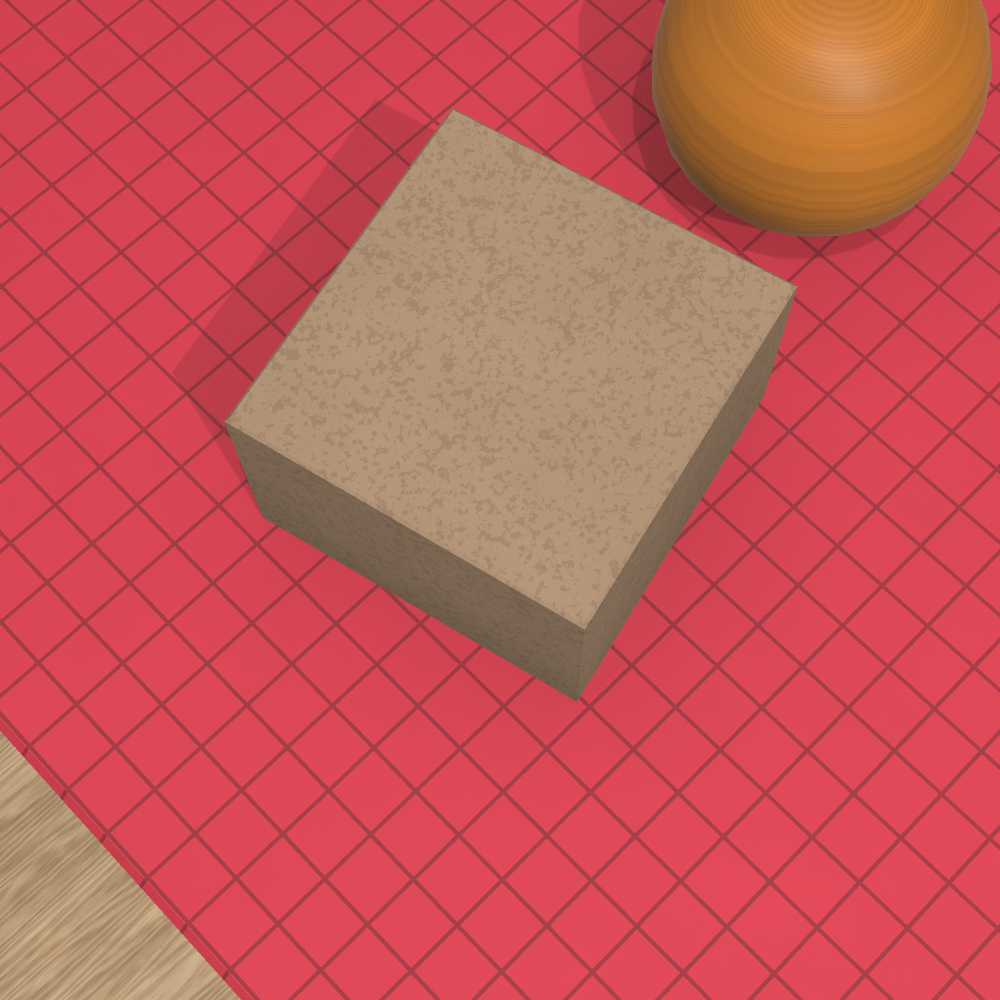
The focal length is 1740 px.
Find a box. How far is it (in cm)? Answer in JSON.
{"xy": [511, 398], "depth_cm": 37.4}
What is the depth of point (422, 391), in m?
0.375
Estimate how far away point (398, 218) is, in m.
0.390
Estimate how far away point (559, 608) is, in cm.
35.7
